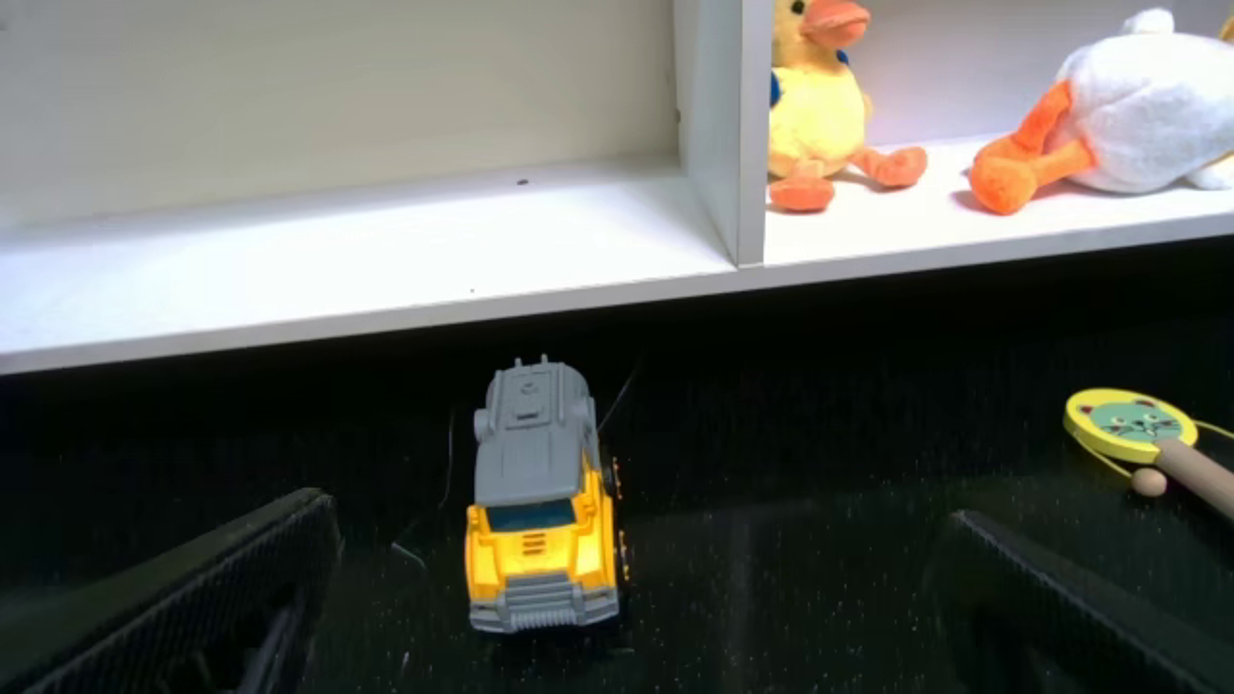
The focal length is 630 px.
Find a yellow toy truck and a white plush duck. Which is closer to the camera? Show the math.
Yellow toy truck: pixel (546, 542), depth ≈ 22.7 cm
White plush duck: pixel (1128, 128), depth ≈ 29.5 cm
Comparison: 22.7 < 29.5
Answer: yellow toy truck
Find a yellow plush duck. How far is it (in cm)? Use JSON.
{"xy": [820, 105], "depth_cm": 33.5}
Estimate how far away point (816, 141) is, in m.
0.339
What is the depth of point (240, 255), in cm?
36.4
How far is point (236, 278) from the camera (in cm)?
33.9
